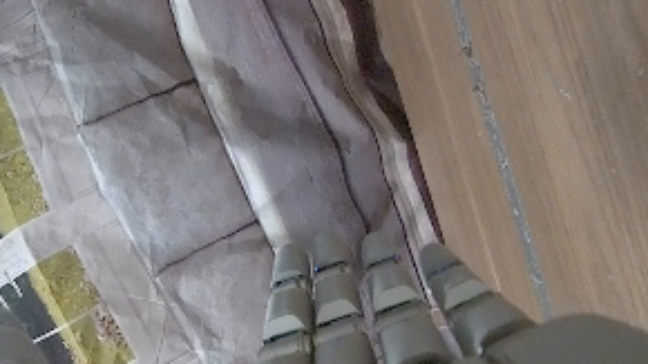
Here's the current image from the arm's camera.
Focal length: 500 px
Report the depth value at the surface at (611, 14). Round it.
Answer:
Approximately 8 in.
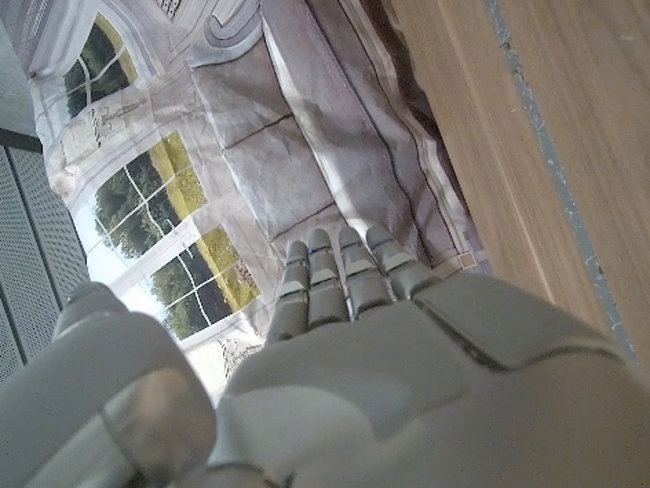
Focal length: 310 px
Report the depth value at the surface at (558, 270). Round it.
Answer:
Approximately 14 in.
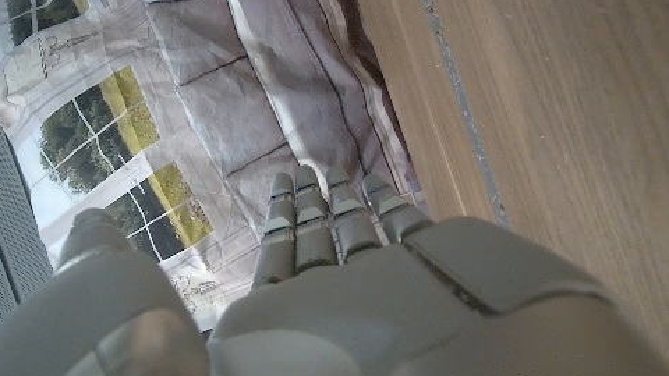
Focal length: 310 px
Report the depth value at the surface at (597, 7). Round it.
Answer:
Approximately 7 in.
